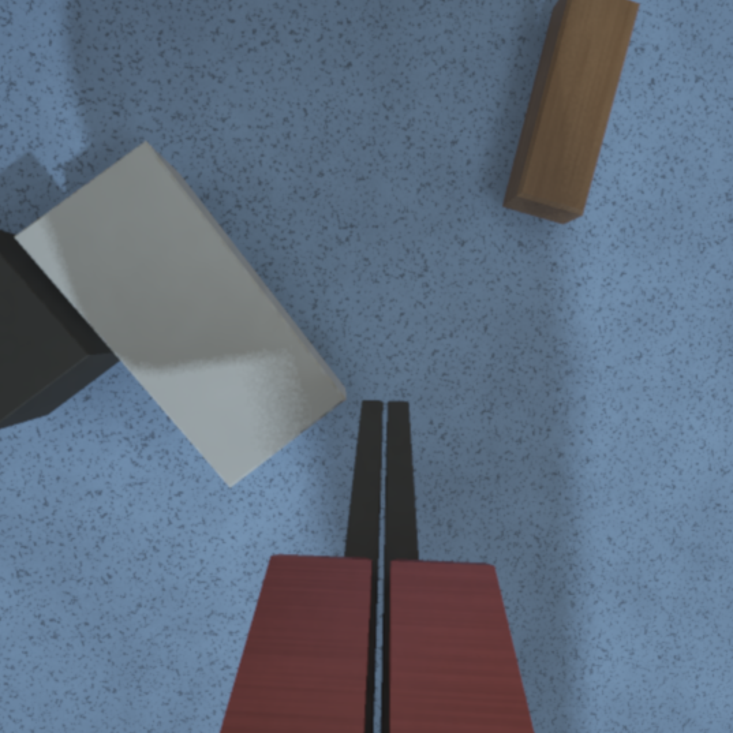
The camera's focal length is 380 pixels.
Distance of the block seen at (36,339) from the lens? -> 10.1 cm
Say which is nearer to the lens: point (519,376) or point (108,315). -> point (108,315)
Which is nearer to the camera, would you say: point (668,502) or point (193,204)? -> point (193,204)
Give me the depth of point (692,88). -> 13.1 cm
